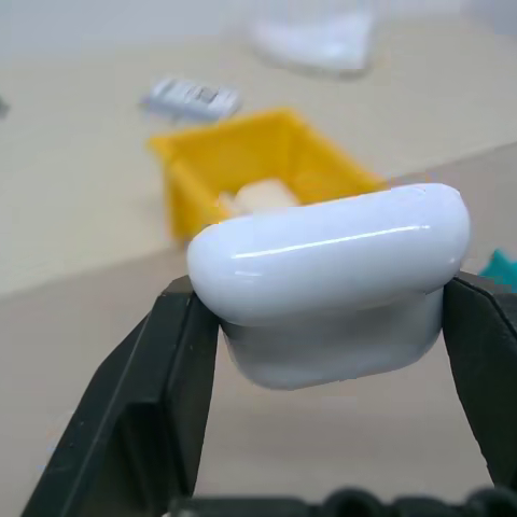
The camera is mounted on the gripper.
Input: Exceeds 7.6 centimeters in width: the white case near x=331, y=275?
1) No
2) Yes
Output: 1)
Input: In this picture, how far from the camera is the white case near x=331, y=275?
1) 7 centimeters
2) 14 centimeters
Output: 1)
